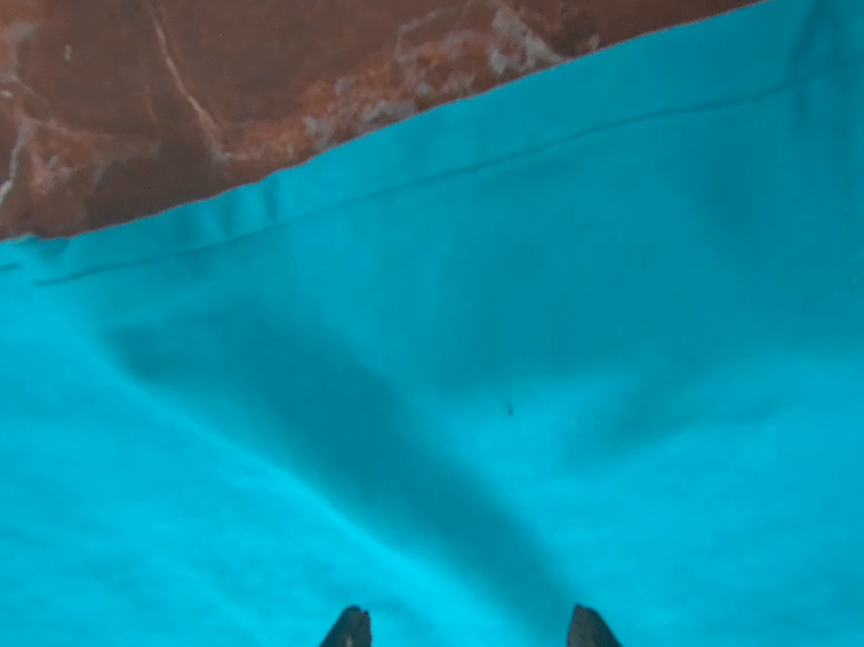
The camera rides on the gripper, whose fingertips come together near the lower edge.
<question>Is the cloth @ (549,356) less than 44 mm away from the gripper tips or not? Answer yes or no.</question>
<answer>no</answer>
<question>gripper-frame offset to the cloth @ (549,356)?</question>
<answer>right 21 mm, up 37 mm and forward 37 mm</answer>
